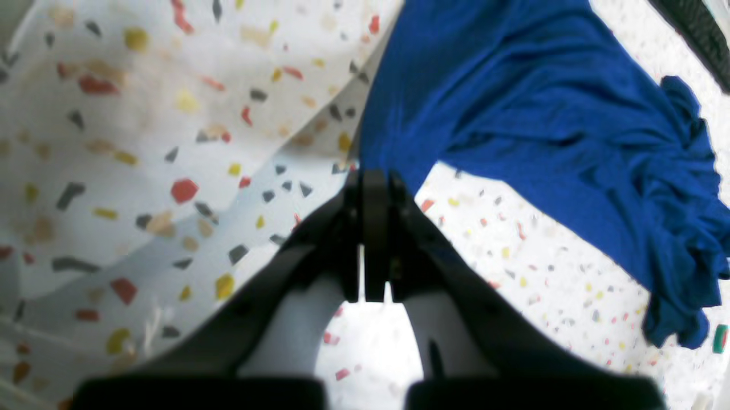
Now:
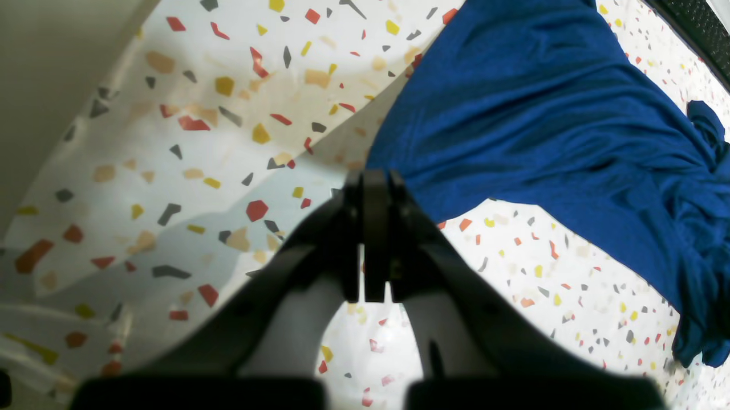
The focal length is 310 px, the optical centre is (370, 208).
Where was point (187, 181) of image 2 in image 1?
[92, 156]
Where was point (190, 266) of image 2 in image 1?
[99, 258]
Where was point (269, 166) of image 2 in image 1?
[198, 139]
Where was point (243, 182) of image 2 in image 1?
[166, 157]
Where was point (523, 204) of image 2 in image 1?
[485, 180]
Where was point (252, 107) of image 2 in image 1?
[174, 68]
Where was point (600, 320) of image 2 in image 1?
[566, 301]
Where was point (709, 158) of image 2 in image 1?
[683, 134]
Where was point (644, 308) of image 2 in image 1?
[610, 288]
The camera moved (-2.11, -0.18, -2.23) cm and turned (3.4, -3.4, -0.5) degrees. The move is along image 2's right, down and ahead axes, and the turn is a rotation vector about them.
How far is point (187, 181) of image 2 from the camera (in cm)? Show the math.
Match in image 1: (92, 156)
Lens distortion: small
Corrected for the turn = (92, 156) rotated by (-3.4, 3.4, 0.5) degrees = (126, 175)
Disparity in x = 126 - 187 = -61 px
Pixels from centre = 126 - 370 = -244 px
Depth = (focal length · move right - pixels from centre · move ahead) / disparity = (310 · (-2.11) - (-244) · (-2.23)) / (-61) = (-654.1 - 544.12) / (-61) = -1198.22 / (-61) = 19.6 cm
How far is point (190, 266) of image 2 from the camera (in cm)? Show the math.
Match in image 1: (99, 258)
Lens distortion: small
Corrected for the turn = (99, 258) rotated by (-3.4, 3.4, 0.5) degrees = (127, 272)
Disparity in x = 127 - 190 = -63 px
Pixels from centre = 127 - 370 = -243 px
Depth = (focal length · move right - pixels from centre · move ahead) / disparity = (310 · (-2.11) - (-243) · (-2.23)) / (-63) = (-654.1 - 541.89) / (-63) = -1195.99 / (-63) = 19.0 cm
